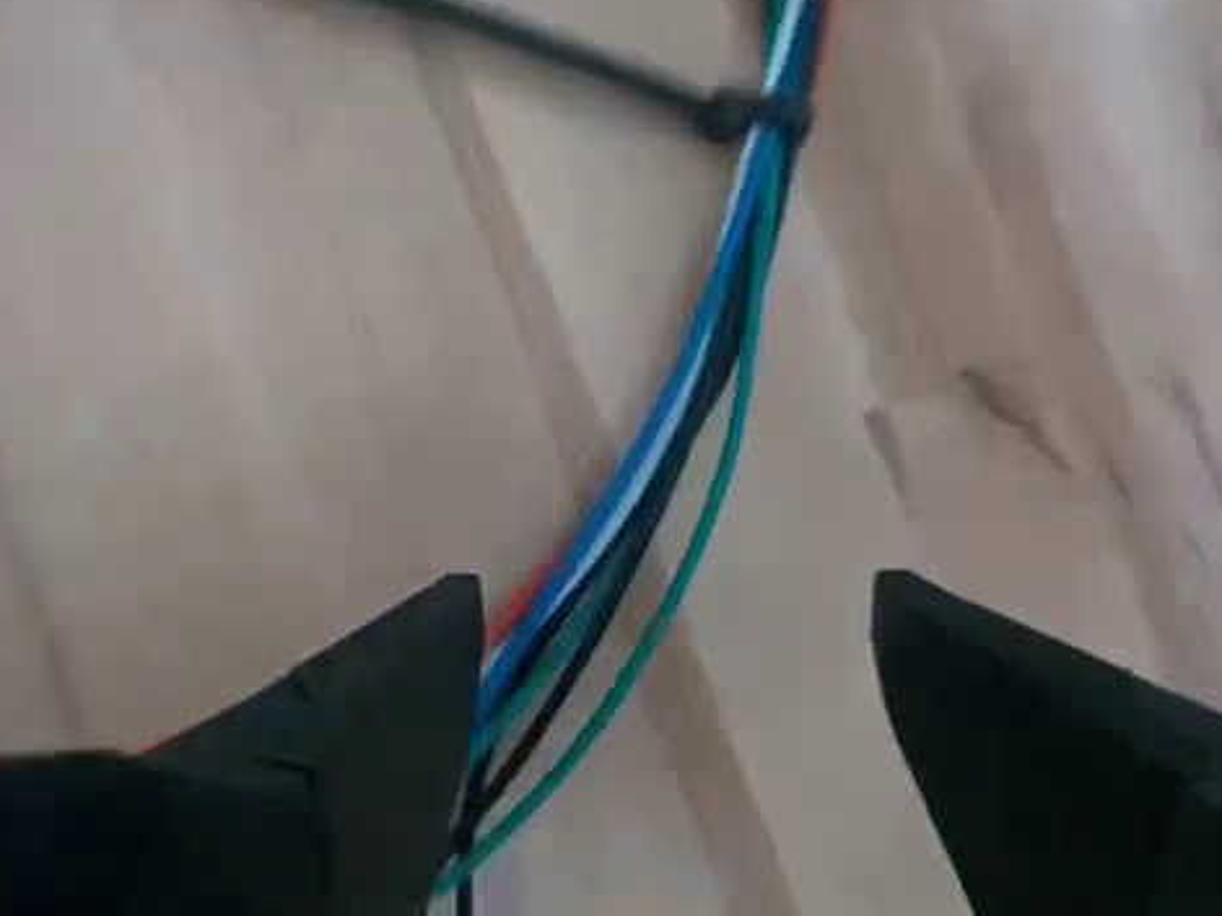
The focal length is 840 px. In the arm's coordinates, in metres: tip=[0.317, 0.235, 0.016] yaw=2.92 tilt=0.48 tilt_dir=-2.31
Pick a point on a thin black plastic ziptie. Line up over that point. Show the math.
Thin black plastic ziptie: pixel (725, 110)
Where the gripper would land: (628, 578)
Error right in the picture: about 0.017 m
Error up in the picture: about 0.078 m
Picture right, in the arm's axes = (cos(yaw), sin(yaw)) = (cos(2.92), sin(2.92)) = (-0.976, 0.220)
Picture up, in the arm's axes = (-sin(yaw), cos(yaw)) = (-0.220, -0.976)
Move = error right * picture right + error up * picture up = 0.017 * (-0.976, 0.220) + 0.078 * (-0.220, -0.976) = (-0.034, -0.072) m
New position = tip + move = (0.317, 0.235) + (-0.034, -0.072) = (0.283, 0.163) m
Length of the move = sqrt((-0.034)^2 + (-0.072)^2) = 0.080 m
Lined up already (within 0.02 m)? 0.080 >= 0.02, so no
